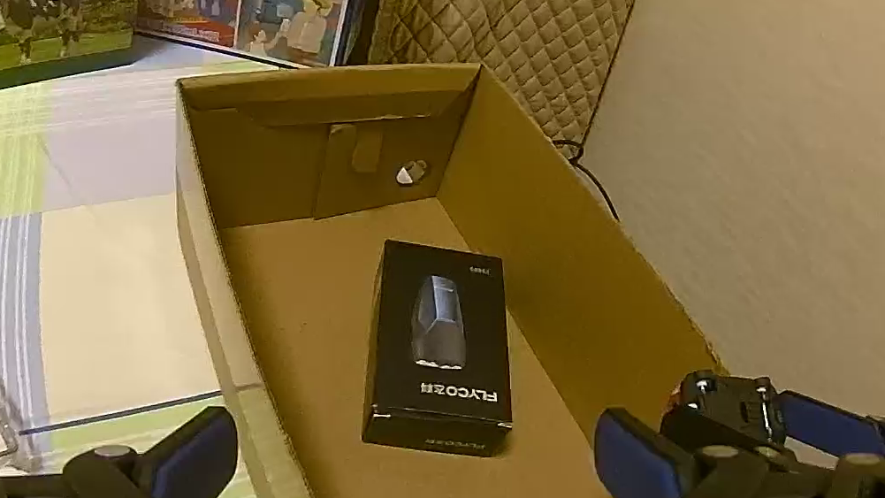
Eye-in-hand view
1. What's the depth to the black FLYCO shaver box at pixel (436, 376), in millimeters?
362 mm
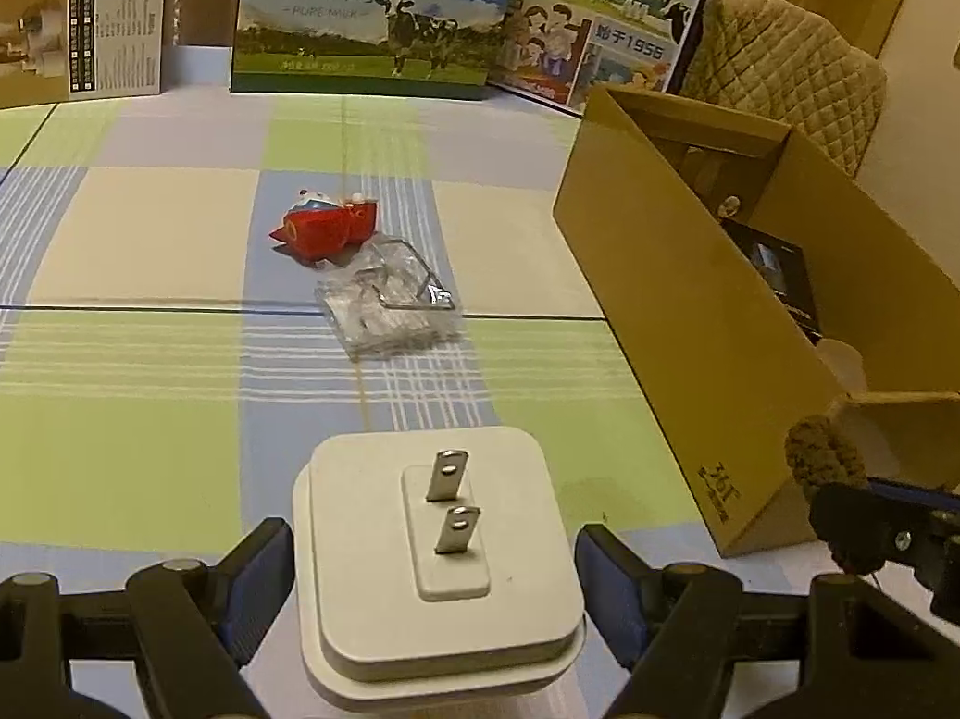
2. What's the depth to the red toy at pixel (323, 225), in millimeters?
442 mm
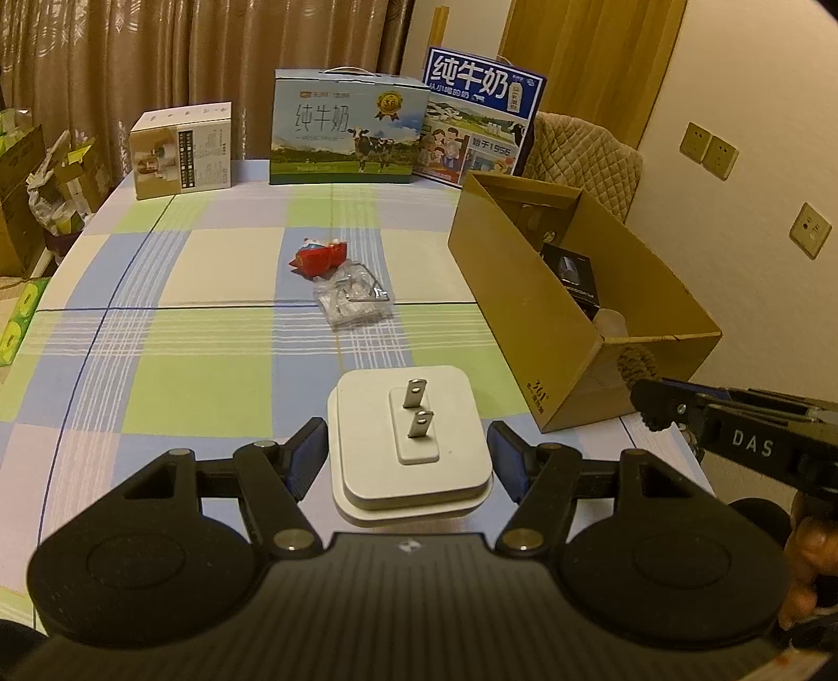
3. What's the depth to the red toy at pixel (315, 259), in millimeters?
450 mm
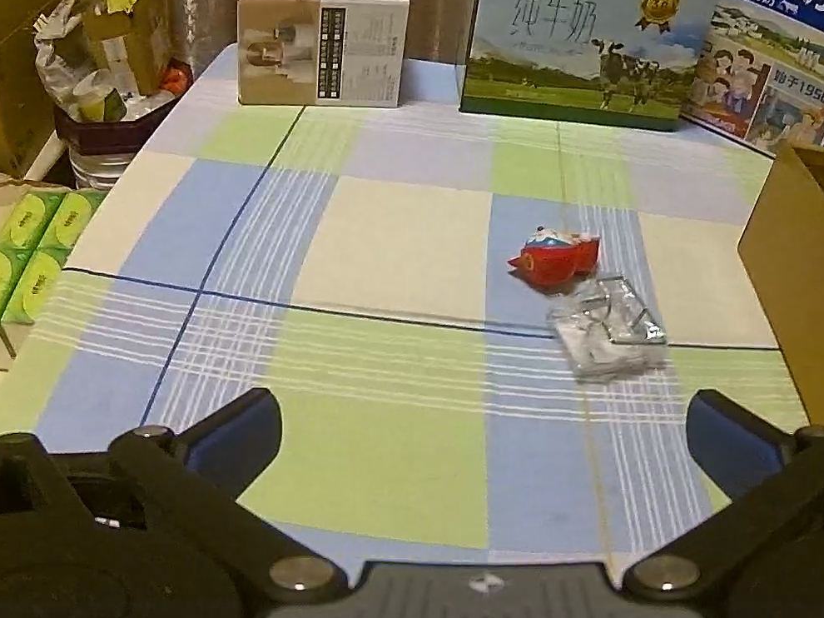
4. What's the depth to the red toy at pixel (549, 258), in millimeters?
471 mm
